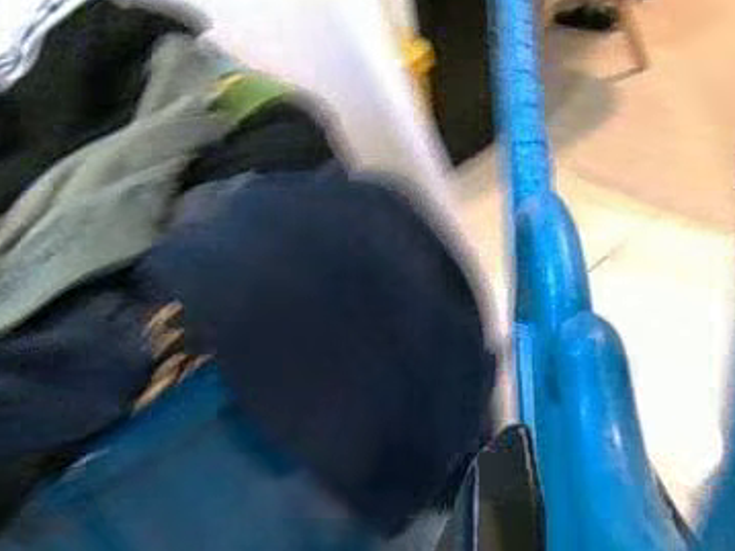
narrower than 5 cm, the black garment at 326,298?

No

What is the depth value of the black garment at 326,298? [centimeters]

28.9 cm

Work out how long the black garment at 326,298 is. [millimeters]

140 mm

